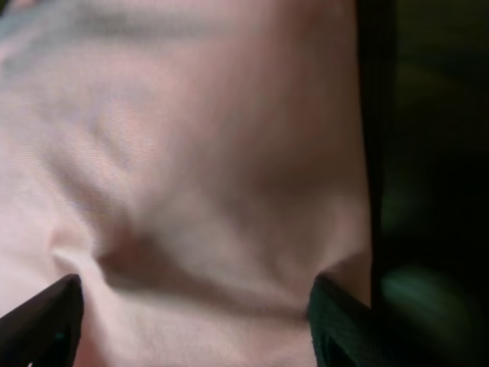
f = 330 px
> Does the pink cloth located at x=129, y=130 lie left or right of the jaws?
left
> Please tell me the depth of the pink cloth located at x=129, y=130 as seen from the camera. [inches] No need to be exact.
4in
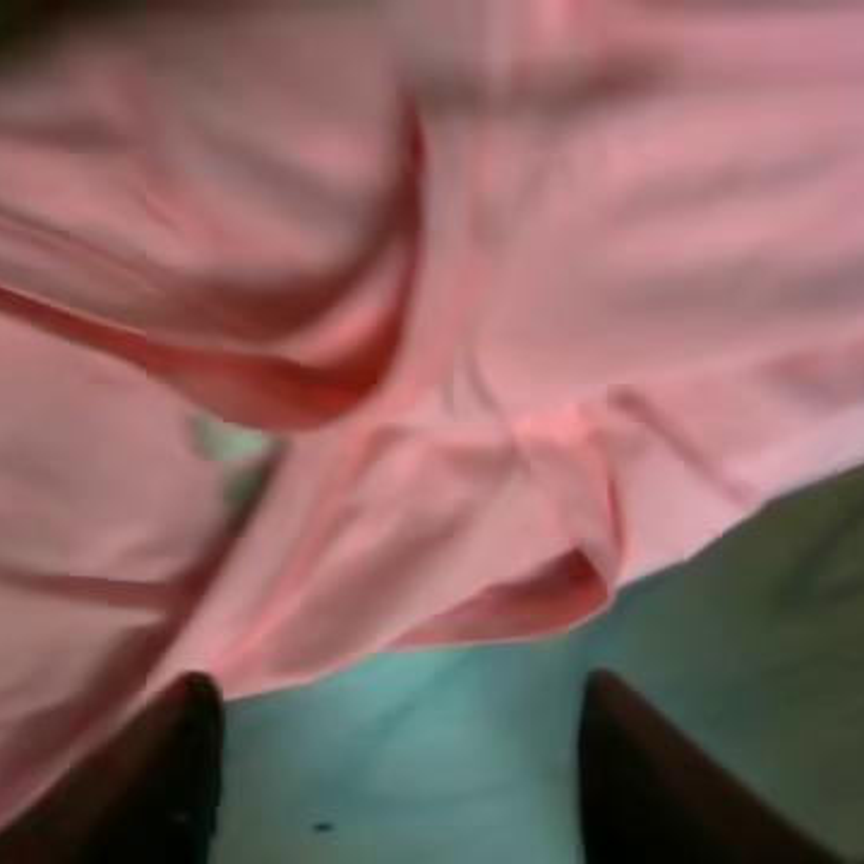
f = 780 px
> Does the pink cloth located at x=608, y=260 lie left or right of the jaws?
right
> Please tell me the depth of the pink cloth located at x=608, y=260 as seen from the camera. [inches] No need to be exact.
10in
